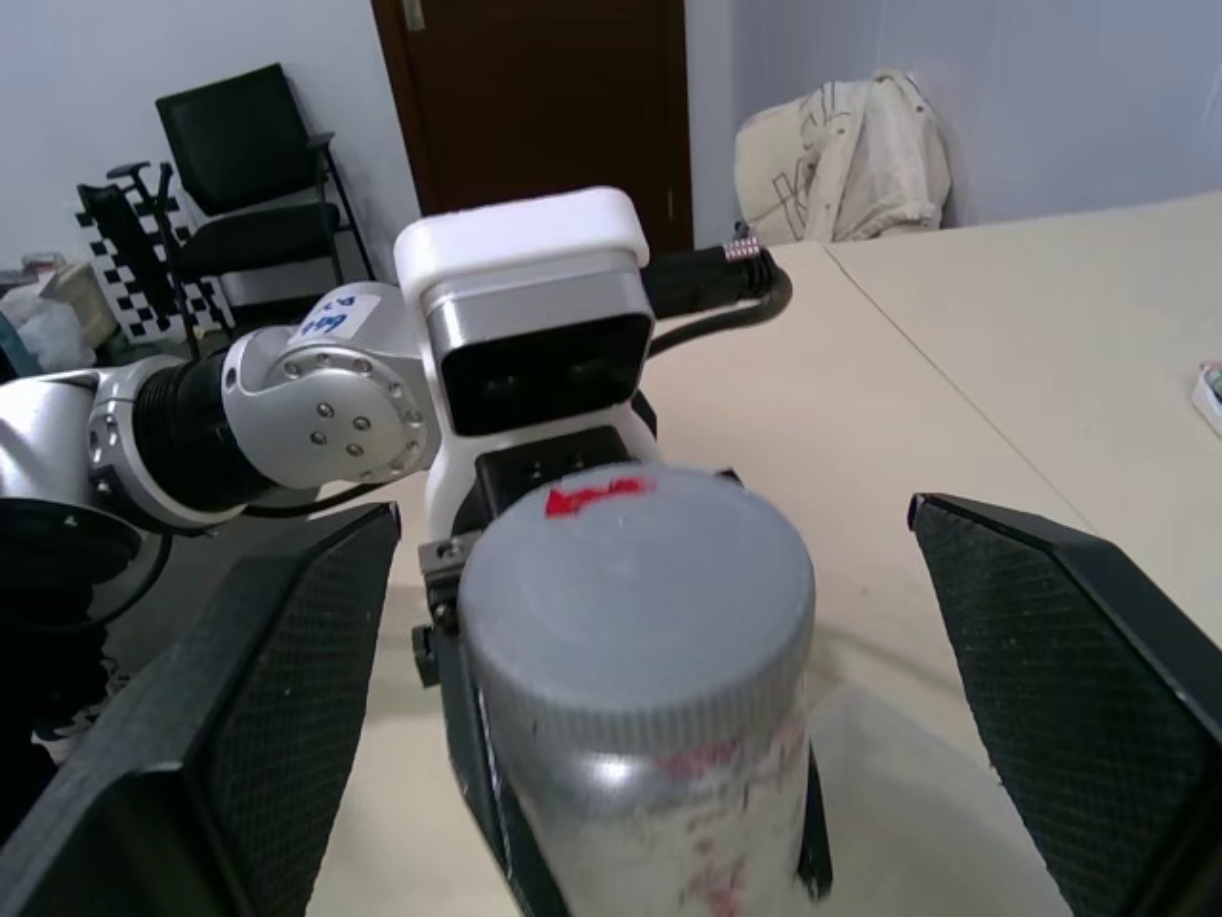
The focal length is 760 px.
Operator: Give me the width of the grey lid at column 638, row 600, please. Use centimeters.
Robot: approximately 4.2 cm
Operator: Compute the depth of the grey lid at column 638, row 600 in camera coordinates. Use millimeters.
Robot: approximately 88 mm
